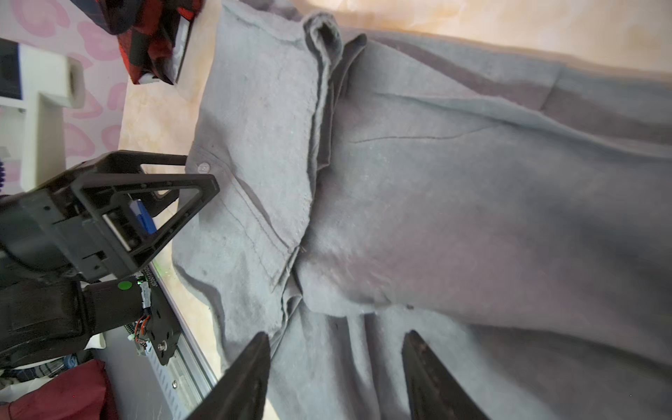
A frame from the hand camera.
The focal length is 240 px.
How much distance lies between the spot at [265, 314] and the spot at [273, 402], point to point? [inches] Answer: 2.5 inches
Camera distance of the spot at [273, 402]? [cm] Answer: 17.6 centimeters
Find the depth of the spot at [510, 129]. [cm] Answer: 10.3 centimeters
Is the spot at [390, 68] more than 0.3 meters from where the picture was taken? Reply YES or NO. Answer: NO
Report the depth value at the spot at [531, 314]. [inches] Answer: 3.8 inches
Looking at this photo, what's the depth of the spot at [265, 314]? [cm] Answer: 17.4 centimeters
